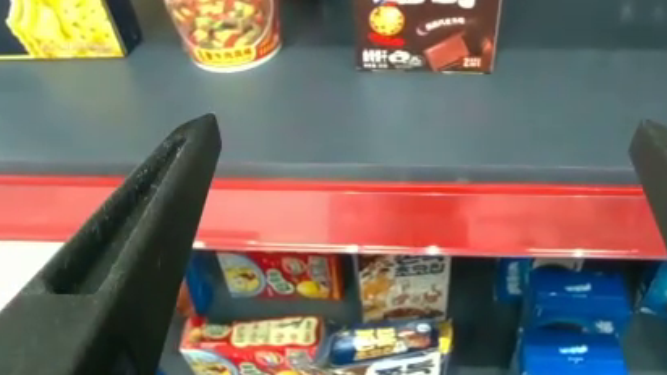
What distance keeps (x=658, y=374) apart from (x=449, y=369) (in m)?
0.250

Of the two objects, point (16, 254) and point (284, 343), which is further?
point (284, 343)

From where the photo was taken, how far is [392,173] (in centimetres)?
29.0

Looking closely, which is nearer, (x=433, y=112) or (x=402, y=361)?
(x=433, y=112)

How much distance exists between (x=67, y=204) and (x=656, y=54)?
38.7cm

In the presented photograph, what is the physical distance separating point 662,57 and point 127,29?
0.376m

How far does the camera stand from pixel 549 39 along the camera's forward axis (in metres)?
0.367

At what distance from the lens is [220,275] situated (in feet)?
2.425

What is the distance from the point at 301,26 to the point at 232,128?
0.125 meters

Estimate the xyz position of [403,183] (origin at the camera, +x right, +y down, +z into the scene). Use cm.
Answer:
(3.9, -0.2, 29.0)

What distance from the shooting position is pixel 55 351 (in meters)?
0.073

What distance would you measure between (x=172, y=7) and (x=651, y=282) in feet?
2.016

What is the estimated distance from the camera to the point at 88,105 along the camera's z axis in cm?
35.7

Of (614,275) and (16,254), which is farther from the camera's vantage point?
(614,275)

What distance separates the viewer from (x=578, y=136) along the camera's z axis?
29.0 cm

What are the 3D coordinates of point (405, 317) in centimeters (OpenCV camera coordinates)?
(8.9, 15.9, 65.7)

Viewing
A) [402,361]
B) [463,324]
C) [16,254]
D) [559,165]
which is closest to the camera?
[559,165]

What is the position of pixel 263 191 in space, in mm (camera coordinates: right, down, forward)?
(-38, 2, 298)

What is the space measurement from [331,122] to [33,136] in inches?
7.14

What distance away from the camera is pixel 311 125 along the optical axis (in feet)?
1.052

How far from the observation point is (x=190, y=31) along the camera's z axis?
35.3 cm

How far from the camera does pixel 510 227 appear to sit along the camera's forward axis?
28.5cm

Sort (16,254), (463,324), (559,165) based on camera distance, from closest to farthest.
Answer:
(559,165), (16,254), (463,324)
